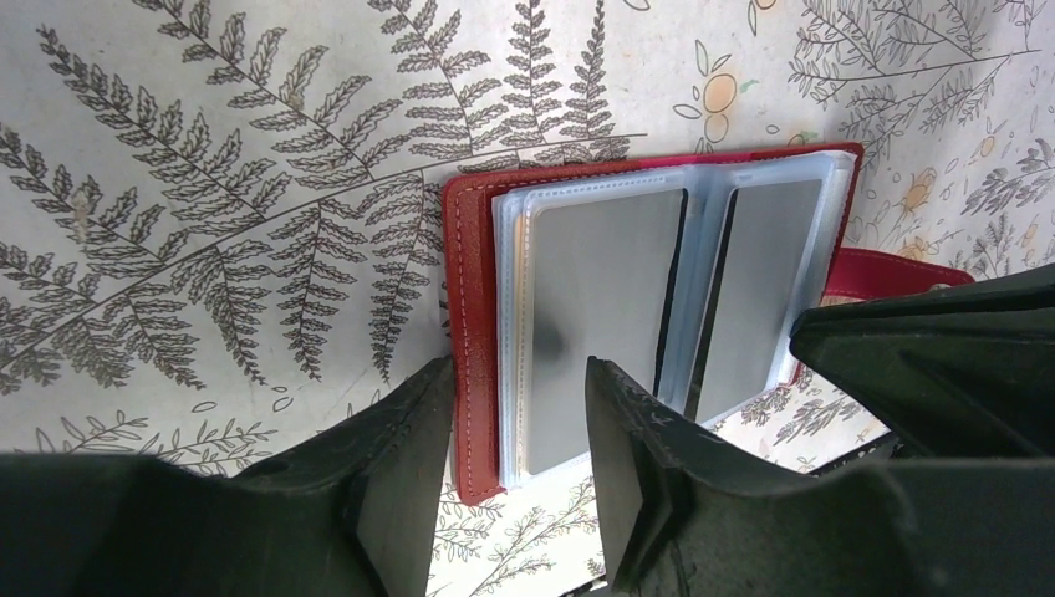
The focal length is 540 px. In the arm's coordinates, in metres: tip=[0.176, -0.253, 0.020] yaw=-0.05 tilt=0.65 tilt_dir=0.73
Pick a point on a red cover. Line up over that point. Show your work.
Red cover: pixel (870, 274)
Going straight down, the gripper lands at: (520, 369)
Offset right in the image ≈ 0.157 m
Offset up in the image ≈ 0.002 m
Image right, in the arm's axes = (cos(yaw), sin(yaw)) = (cos(-0.05), sin(-0.05)) = (0.999, -0.050)
Image up, in the arm's axes = (-sin(yaw), cos(yaw)) = (0.050, 0.999)
Move = offset right · image right + offset up · image up = 0.157 · (0.999, -0.050) + 0.002 · (0.050, 0.999) = (0.157, -0.006) m
New position = tip + move = (0.176, -0.253) + (0.157, -0.006) = (0.333, -0.259) m
Distance to move = √(0.157² + (-0.006)²) = 0.157 m
Already lined up (within 0.02 m)? 0.157 ≥ 0.02, so no
